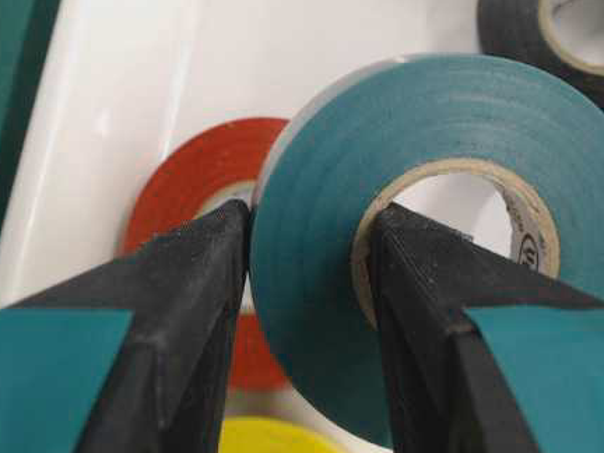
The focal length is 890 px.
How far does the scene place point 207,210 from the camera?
242 millimetres

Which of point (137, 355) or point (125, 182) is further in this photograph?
point (125, 182)

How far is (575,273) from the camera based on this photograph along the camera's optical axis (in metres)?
0.141

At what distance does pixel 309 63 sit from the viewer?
26.6 centimetres

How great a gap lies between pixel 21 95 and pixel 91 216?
0.062m

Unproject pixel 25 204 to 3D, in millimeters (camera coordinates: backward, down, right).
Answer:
(-231, -6, -72)

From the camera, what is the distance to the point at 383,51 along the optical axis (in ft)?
0.861

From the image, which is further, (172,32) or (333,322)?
(172,32)

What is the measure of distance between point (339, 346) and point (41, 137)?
0.125m

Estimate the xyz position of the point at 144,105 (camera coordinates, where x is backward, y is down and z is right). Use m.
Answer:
(-0.263, -0.036, -0.047)

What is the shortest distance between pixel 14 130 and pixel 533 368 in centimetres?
23.2

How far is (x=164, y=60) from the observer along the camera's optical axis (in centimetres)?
27.0

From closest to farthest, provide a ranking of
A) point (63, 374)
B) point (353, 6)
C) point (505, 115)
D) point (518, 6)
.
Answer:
1. point (63, 374)
2. point (505, 115)
3. point (518, 6)
4. point (353, 6)

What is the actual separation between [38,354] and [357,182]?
0.225ft

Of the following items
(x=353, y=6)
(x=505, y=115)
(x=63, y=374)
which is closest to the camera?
(x=63, y=374)

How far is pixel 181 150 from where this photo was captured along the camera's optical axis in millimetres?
247

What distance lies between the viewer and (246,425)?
8.98 inches

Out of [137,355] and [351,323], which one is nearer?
[137,355]

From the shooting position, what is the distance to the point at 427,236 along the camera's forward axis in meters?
0.122

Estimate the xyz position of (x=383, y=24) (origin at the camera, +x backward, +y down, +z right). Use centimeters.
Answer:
(-26.4, -6.0, 2.4)

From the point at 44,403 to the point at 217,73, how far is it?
0.205 metres

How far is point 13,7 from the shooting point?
0.291 m

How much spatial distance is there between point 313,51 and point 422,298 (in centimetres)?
17.8
